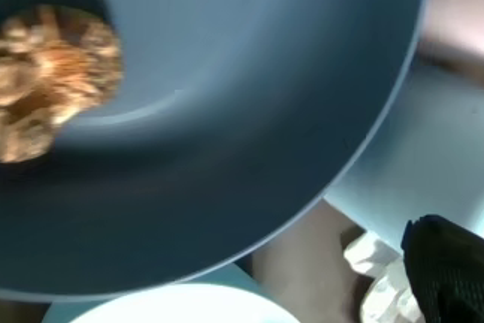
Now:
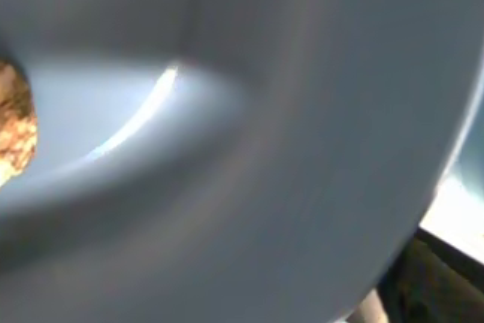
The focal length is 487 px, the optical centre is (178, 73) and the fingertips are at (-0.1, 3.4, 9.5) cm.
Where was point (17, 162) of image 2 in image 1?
[102, 98]
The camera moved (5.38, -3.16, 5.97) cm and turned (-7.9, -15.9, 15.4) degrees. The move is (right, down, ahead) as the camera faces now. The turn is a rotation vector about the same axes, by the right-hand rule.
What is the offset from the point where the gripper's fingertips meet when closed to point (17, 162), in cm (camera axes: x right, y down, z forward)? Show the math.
Same point in image 1: (102, 98)
Lens distortion: small
Corrected for the turn = (102, 98) rotated by (7.9, 15.9, -15.4) degrees = (237, 32)
Shift in x = 237 - 17 = 220 px
Pixels from centre = 237 - 178 = 59 px
Depth = (focal length * move right - pixels from centre * move ahead) / shift = (487 * 5.38 - 59 * 5.97) / 220 = (2620.06 - 352.23) / 220 = 2267.83 / 220 = 10.3 cm
Right of the camera = (x - centre x) * depth / focal length = (17 - 178) * 10.3 / 487 = -3.4 cm
Down from the camera = (y - centre y) * depth / focal length = (162 - 73) * 10.3 / 487 = 1.9 cm
From the fingertips = (right, down, depth) - fingertips = (-3.4, 1.9, 10.3) - (-0.1, 3.4, 9.5) = (-3.3, -1.5, 0.8) cm
Would closing now pinch that exact spot? maybe
